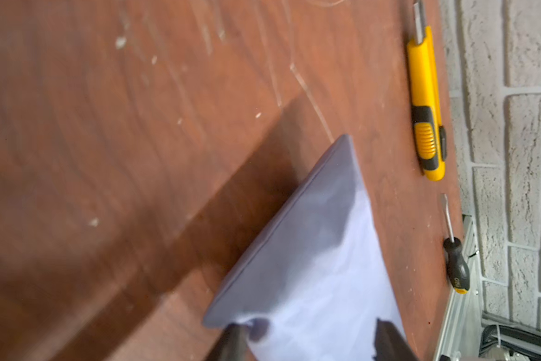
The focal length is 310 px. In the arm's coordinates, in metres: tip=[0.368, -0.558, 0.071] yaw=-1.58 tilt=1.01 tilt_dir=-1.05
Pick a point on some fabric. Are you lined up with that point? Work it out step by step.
Fabric: at (307, 288)
Going straight down, the gripper lands at: (287, 322)
Gap right in the picture ≈ 0.008 m
Gap up in the picture ≈ 0.008 m
Picture right, in the arm's axes = (cos(yaw), sin(yaw)) = (cos(-1.58), sin(-1.58)) = (-0.009, -1.000)
Picture up, in the arm's axes = (-sin(yaw), cos(yaw)) = (1.000, -0.009)
Move = gap right × picture right + gap up × picture up = 0.008 × (-0.009, -1.000) + 0.008 × (1.000, -0.009) = (0.008, -0.008) m
Goal = tip + move = (0.368, -0.558) + (0.008, -0.008) = (0.376, -0.566) m
Distance to move = √(0.008² + (-0.008)²) = 0.011 m
Lined up (within 0.02 m)? 0.011 < 0.02, so yes
